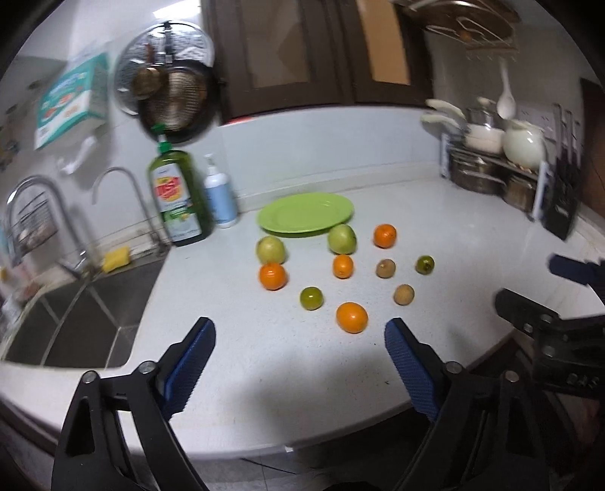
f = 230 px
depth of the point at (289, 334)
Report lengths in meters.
approx. 0.263 meters
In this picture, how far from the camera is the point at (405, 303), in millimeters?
approx. 265 millimeters
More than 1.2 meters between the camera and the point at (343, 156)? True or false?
false
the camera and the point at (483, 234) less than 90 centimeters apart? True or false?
true
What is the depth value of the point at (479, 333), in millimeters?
approx. 204 millimeters
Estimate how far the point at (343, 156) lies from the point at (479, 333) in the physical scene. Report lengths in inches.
approx. 22.5 inches
